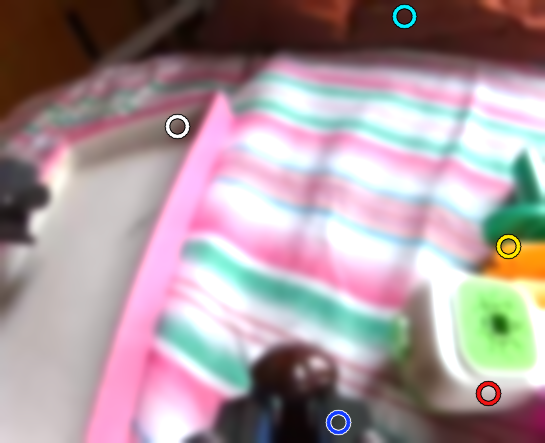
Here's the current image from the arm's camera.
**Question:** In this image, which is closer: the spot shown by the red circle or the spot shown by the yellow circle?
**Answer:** the spot shown by the red circle

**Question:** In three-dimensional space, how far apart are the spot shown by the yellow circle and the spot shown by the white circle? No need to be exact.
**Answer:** 26 cm

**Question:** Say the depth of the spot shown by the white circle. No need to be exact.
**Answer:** 30 cm

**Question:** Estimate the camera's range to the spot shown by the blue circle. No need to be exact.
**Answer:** 8 cm

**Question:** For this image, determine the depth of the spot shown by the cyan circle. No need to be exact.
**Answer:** 29 cm

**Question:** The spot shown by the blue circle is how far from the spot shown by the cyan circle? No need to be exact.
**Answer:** 34 cm

